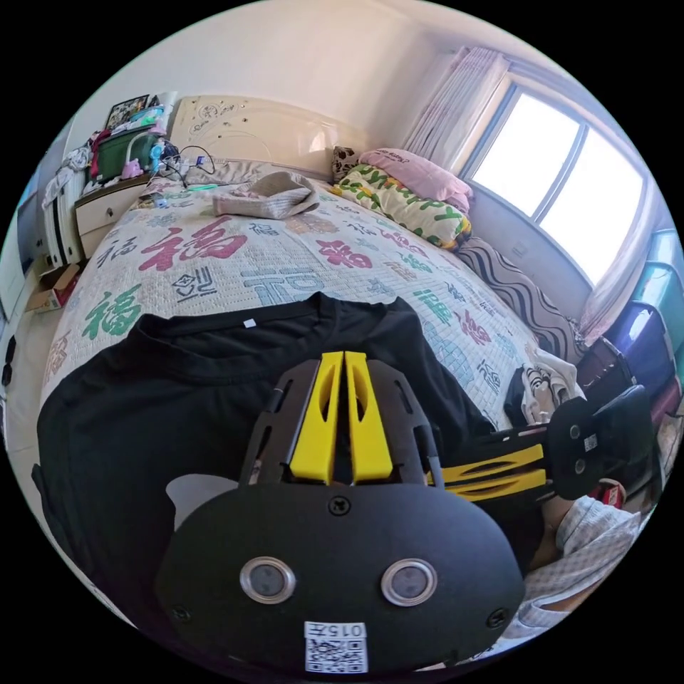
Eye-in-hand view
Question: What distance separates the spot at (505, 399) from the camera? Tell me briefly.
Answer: Looks like 13.4 inches.

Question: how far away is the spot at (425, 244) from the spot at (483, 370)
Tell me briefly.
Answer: Around 33.9 inches, point to point.

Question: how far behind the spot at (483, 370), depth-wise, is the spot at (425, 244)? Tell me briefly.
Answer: I'd say 23.0 inches.

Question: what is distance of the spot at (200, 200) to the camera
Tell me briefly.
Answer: I'd say 18.5 inches.

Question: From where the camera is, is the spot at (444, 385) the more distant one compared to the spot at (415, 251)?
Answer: No.

